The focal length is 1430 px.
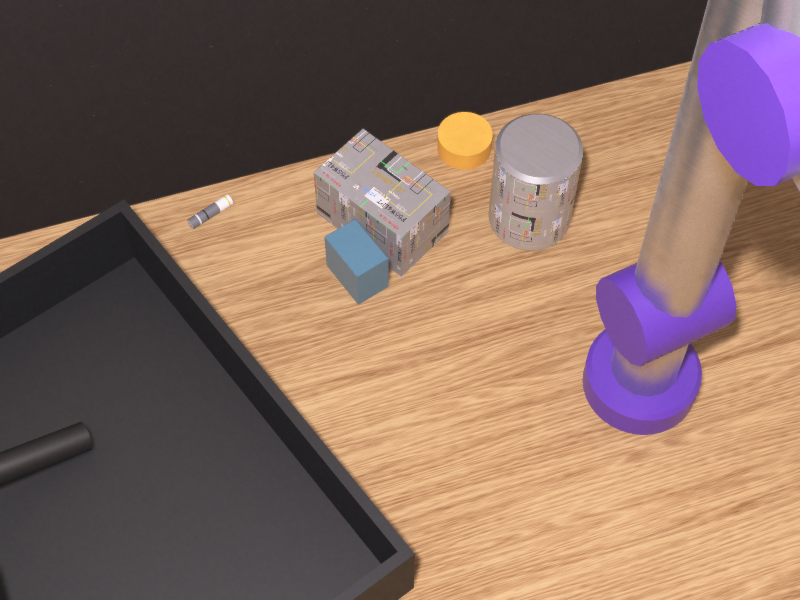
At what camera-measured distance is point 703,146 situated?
0.88 m

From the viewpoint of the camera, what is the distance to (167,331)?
123.0cm

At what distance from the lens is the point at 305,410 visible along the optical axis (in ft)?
3.92

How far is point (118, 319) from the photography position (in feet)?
4.06

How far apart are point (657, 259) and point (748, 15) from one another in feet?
0.85

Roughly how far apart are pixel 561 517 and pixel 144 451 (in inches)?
13.53

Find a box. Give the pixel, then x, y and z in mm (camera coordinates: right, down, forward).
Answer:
[383,199], at (-14, -86, 1226)

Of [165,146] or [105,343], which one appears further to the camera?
[165,146]

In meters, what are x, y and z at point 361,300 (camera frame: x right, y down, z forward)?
(-0.033, 0.000, 1.244)

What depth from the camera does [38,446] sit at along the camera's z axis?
1.14 m

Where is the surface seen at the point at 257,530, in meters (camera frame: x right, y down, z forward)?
(-0.113, 0.183, 1.138)

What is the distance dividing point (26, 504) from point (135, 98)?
0.64 meters

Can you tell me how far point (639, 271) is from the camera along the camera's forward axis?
1041 millimetres

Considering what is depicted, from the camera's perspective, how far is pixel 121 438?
117.9cm

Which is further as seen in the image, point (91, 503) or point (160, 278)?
point (160, 278)

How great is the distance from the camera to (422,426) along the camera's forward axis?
3.898 ft

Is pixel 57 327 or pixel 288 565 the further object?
pixel 57 327

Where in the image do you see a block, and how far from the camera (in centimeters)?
(357, 261), 121.3 centimeters

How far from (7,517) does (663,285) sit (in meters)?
0.55
